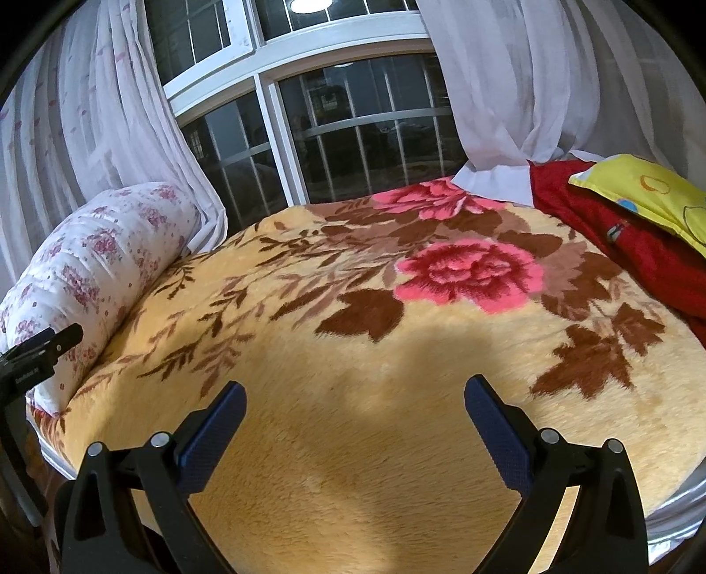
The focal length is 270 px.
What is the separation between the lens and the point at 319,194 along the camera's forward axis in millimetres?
754

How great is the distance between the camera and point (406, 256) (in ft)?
1.293

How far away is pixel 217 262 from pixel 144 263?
18.1cm

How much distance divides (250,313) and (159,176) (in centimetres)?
61.3

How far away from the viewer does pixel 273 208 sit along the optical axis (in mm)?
787

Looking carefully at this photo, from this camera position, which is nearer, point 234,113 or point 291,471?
point 291,471

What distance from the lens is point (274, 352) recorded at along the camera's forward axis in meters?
0.292

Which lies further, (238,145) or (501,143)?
(238,145)

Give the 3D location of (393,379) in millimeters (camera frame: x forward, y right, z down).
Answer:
(221, 31, 61)

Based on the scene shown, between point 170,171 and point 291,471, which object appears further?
point 170,171

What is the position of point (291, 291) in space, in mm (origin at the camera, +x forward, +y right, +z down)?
(380, -91, -22)

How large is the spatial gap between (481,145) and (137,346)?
75.7 centimetres

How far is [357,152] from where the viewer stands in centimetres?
67.2

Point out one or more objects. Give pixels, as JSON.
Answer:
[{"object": "red cloth", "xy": [640, 256]}, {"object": "yellow pillow", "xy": [653, 198]}]

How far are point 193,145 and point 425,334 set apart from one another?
34.96 inches

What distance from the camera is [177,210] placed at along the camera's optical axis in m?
0.580

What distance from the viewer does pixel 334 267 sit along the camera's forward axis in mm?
411

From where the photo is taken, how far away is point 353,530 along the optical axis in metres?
0.113
